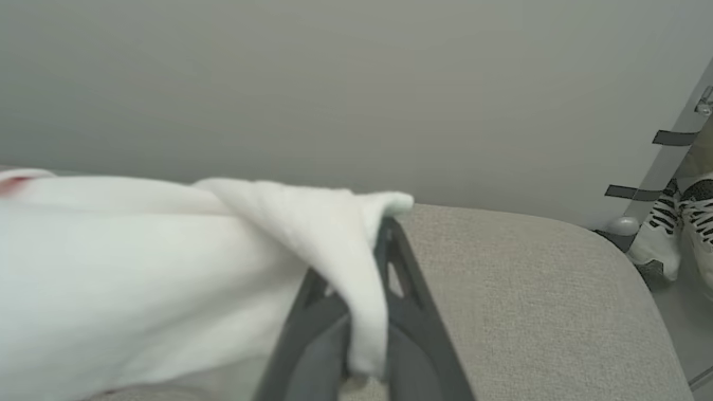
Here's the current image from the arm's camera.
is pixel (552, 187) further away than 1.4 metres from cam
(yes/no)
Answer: No.
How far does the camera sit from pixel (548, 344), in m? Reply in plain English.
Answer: Pixel (548, 344) appears at a camera distance of 0.426 metres.
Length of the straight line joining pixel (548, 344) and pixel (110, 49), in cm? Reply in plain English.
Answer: The distance of pixel (548, 344) from pixel (110, 49) is about 61.2 centimetres.
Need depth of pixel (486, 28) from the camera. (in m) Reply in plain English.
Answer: The range from the camera to pixel (486, 28) is 0.549 metres.
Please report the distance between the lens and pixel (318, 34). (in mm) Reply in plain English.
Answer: Along the camera's viewing axis, pixel (318, 34) is 587 millimetres out.
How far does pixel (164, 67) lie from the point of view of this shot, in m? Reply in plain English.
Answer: Pixel (164, 67) has a depth from the camera of 0.658 metres.
